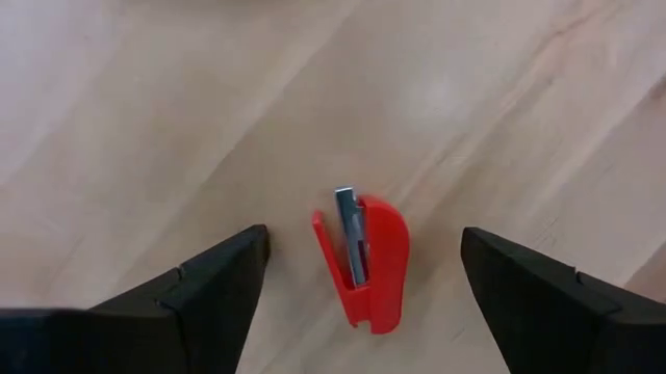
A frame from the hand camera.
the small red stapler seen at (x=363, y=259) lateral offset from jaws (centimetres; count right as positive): -0.2
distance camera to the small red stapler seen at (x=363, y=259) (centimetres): 9.3
